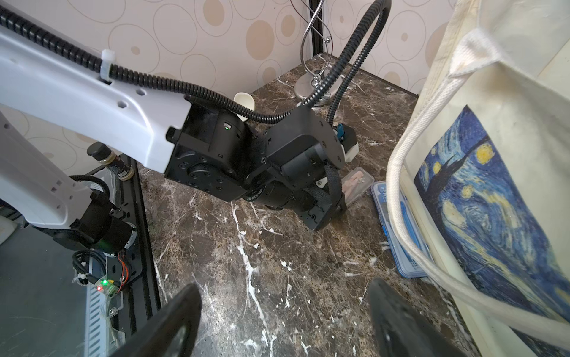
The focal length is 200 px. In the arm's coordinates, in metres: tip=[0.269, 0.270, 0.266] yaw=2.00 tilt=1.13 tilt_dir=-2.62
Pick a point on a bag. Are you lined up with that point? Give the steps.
Bag: pixel (481, 151)
Going straight down, the gripper lands at: (315, 326)
Gap right in the image ≈ 0.177 m
Gap up in the image ≈ 0.117 m
Image right, in the arm's axes = (cos(yaw), sin(yaw)) = (cos(2.00), sin(2.00)) = (-0.416, 0.909)
Image up, in the arm's axes = (-sin(yaw), cos(yaw)) = (-0.909, -0.416)
Move = gap right × image right + gap up × image up = 0.177 × (-0.416, 0.909) + 0.117 × (-0.909, -0.416) = (-0.180, 0.112) m
New position = tip + move = (0.269, 0.270) + (-0.180, 0.112) = (0.089, 0.382) m
Distance to move = √((-0.180)² + 0.112²) = 0.212 m
Lined up (within 0.02 m)? 0.212 ≥ 0.02, so no
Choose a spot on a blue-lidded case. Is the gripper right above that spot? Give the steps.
Blue-lidded case: pixel (408, 268)
Going straight down, the gripper lands at: (315, 326)
Gap right in the image ≈ 0.145 m
Gap up in the image ≈ 0.066 m
Image right, in the arm's axes = (cos(yaw), sin(yaw)) = (cos(2.00), sin(2.00)) = (-0.416, 0.909)
Image up, in the arm's axes = (-sin(yaw), cos(yaw)) = (-0.909, -0.416)
Move = gap right × image right + gap up × image up = 0.145 × (-0.416, 0.909) + 0.066 × (-0.909, -0.416) = (-0.120, 0.104) m
New position = tip + move = (0.269, 0.270) + (-0.120, 0.104) = (0.149, 0.374) m
Distance to move = √((-0.120)² + 0.104²) = 0.159 m
Lined up (within 0.02 m)? 0.159 ≥ 0.02, so no
